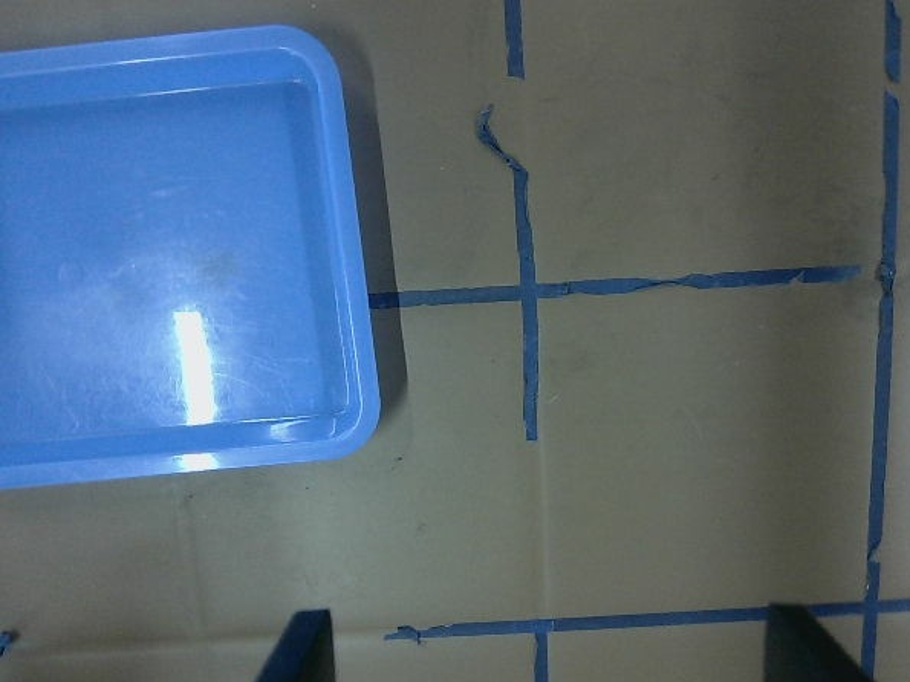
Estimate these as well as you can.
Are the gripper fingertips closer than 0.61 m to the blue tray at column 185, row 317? yes
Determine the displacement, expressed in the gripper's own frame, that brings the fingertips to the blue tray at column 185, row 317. left 0.216 m, up 0.056 m and forward 0.317 m
